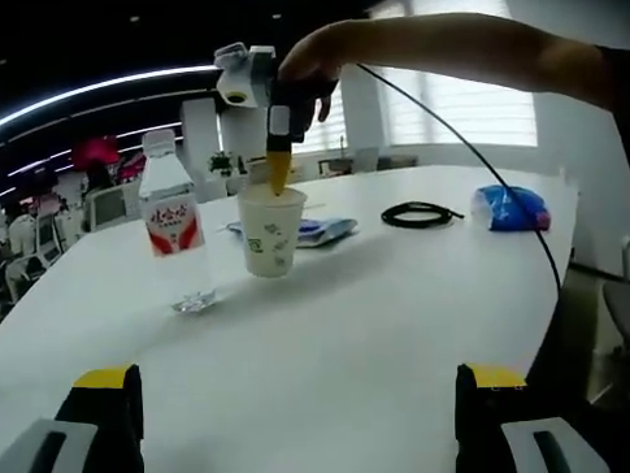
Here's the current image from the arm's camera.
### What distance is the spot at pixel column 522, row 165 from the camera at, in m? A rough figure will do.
1.76 m.

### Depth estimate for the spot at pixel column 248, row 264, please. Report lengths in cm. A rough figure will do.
29 cm.

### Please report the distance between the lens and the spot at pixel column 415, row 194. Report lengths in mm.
719 mm.

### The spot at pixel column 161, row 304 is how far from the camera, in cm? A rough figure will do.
26 cm.

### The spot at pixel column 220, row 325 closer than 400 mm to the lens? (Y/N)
Y.

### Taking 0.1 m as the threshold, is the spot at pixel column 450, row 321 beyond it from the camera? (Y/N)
Y.

